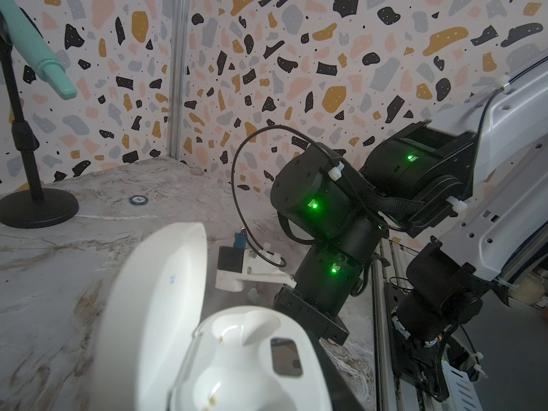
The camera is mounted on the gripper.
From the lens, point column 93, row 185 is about 50.2 cm away.
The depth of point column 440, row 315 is 35.4 cm.
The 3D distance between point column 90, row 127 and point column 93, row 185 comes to 14.7 cm.
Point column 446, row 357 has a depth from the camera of 38.9 cm.
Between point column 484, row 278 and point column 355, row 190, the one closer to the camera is point column 355, row 190.
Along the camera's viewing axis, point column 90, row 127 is 54.0 cm out.
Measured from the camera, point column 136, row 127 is 66.6 cm away.
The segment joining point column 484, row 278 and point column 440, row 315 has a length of 7.4 cm.
